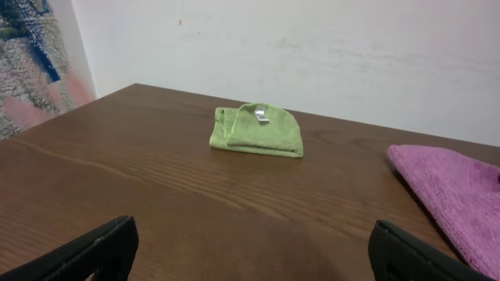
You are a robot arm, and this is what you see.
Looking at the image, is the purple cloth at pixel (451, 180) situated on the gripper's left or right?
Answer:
right
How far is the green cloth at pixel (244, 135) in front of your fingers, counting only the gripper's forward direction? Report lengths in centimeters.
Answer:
34.2 centimeters
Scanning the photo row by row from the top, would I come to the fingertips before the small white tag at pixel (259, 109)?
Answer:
no
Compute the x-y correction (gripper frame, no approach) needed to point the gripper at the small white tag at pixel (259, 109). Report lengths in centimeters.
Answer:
right by 1.4 centimeters and down by 9.3 centimeters
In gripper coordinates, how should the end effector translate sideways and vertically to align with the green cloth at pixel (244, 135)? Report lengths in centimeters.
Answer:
left by 1.5 centimeters and down by 12.0 centimeters
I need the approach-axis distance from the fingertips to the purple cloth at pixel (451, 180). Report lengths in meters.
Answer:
0.232 meters
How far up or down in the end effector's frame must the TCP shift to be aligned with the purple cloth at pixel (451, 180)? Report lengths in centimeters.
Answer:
down by 14.1 centimeters
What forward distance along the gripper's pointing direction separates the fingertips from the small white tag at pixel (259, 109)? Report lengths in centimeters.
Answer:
40.5 centimeters
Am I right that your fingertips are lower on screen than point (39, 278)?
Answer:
no
